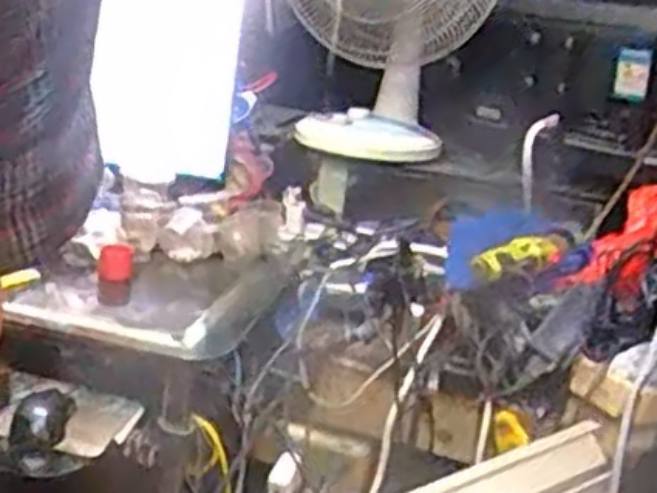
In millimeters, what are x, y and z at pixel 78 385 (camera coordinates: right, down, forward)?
(-327, 182, 1261)

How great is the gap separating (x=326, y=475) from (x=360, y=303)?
24.6cm

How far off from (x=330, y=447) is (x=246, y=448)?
0.395 feet

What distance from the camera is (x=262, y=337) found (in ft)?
4.577

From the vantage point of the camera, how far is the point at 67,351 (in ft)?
3.981

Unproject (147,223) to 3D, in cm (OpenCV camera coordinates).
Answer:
(-27.7, -3.6, 149.0)

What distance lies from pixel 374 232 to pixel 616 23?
1.714 feet

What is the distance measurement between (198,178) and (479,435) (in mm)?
592

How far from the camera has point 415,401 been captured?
1277 millimetres

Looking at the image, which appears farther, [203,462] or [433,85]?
[433,85]

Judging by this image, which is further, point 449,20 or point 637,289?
point 449,20

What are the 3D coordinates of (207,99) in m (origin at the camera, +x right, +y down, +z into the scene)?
(-0.190, -0.232, 1.541)

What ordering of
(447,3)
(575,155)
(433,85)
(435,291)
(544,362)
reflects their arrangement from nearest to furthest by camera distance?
(544,362), (435,291), (575,155), (447,3), (433,85)

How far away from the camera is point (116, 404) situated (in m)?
1.265

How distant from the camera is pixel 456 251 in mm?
1406

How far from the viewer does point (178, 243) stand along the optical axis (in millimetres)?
1484

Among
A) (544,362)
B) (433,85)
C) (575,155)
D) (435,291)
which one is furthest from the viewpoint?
(433,85)

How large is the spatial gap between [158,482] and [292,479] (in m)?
0.183

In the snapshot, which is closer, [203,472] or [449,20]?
[203,472]

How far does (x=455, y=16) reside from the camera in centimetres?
195.0

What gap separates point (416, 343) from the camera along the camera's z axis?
4.243ft

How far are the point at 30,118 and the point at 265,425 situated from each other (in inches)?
40.36

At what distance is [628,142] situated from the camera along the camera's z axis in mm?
1738
